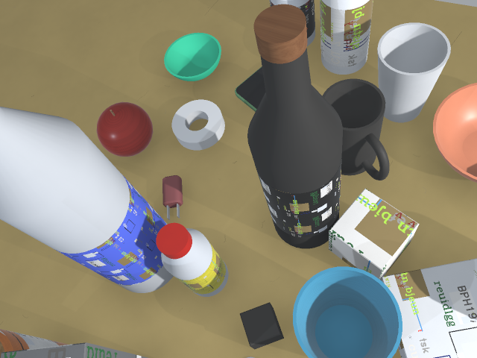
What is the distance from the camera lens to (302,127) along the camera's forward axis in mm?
309

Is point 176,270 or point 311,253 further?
point 311,253

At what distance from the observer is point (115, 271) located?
1.408ft

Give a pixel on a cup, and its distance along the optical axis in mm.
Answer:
(346, 315), 454 mm

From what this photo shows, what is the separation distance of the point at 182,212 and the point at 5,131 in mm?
290

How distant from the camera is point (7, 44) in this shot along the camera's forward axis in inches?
29.73

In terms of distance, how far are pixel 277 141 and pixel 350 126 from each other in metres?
0.254

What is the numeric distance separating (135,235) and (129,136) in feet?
0.602

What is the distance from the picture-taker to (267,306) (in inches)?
17.51

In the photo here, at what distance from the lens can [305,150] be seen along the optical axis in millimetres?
322

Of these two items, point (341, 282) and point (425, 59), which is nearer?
point (341, 282)

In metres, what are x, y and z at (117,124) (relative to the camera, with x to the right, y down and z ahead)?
(-0.151, -0.067, 0.547)

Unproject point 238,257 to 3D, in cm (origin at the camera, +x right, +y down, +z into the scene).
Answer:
(0.0, 9.1, 50.8)

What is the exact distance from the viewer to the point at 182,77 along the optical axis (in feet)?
2.002

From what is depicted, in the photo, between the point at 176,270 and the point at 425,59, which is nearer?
the point at 176,270

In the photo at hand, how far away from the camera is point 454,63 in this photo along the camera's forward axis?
572mm

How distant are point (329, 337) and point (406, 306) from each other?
8.3 cm

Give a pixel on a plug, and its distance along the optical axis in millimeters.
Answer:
(172, 193), 542 millimeters

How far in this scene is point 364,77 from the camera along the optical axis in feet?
1.930
